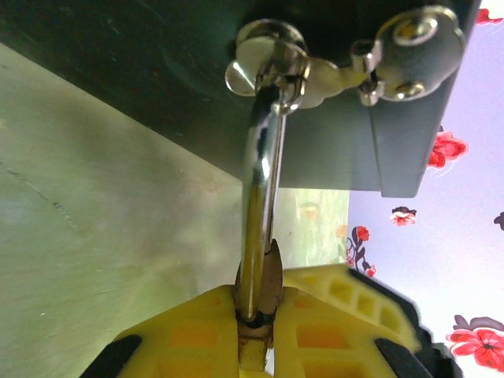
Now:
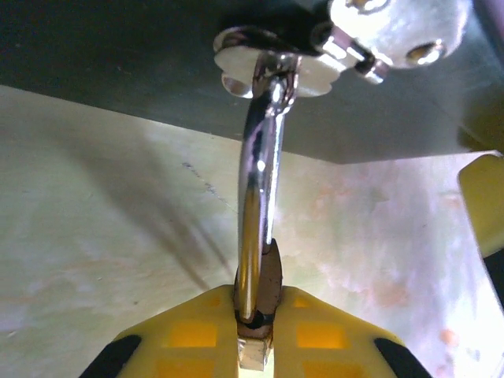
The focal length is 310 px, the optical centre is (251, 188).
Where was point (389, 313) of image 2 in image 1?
hidden
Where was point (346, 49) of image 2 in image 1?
moved
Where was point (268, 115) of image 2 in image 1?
moved
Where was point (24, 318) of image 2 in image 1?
out of view
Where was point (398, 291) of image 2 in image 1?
hidden
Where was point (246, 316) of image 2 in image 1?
moved
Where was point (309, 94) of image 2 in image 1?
moved
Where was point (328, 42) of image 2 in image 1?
moved
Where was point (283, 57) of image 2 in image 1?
moved
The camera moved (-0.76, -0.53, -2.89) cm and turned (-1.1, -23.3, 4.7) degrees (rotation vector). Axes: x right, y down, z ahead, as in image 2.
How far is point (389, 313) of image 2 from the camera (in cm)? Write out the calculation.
Same point in image 1: hidden, so can't triangulate
Depth: about 20.6 cm
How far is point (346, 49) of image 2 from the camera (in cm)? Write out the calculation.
Same point in image 1: it moved, so can't triangulate
Depth: about 5.5 cm
